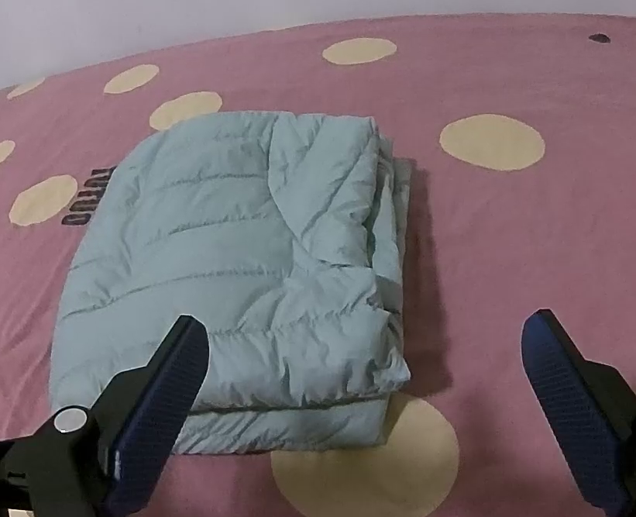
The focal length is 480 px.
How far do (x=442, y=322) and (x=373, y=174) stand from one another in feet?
0.37

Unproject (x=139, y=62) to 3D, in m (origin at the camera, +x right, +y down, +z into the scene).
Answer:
(-0.339, -0.350, 0.784)

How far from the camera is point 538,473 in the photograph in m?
0.22

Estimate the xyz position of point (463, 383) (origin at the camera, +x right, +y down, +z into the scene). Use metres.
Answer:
(0.087, 0.078, 0.274)

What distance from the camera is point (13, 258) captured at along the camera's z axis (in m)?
0.44

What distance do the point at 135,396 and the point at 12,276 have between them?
434mm

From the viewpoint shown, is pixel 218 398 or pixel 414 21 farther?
pixel 414 21

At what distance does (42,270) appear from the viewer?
16.46 inches

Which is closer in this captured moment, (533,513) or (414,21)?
(533,513)

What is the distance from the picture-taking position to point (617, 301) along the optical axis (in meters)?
0.28

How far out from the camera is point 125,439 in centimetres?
7.9

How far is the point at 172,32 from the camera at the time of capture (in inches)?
31.60

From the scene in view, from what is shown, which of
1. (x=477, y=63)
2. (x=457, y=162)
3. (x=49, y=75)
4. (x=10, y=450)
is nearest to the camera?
(x=10, y=450)

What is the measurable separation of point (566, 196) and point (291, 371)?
28.4cm

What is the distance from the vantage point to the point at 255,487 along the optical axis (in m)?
0.25

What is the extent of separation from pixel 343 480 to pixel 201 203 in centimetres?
20.5

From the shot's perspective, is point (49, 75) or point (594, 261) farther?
point (49, 75)

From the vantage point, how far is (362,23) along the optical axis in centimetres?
72.2

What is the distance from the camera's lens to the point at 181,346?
0.355 feet

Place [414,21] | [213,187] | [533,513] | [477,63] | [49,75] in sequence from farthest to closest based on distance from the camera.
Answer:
1. [49,75]
2. [414,21]
3. [477,63]
4. [213,187]
5. [533,513]

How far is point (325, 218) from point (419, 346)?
0.336ft

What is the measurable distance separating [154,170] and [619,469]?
1.213ft

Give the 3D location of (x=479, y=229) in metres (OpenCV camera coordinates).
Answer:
(0.128, -0.021, 0.362)
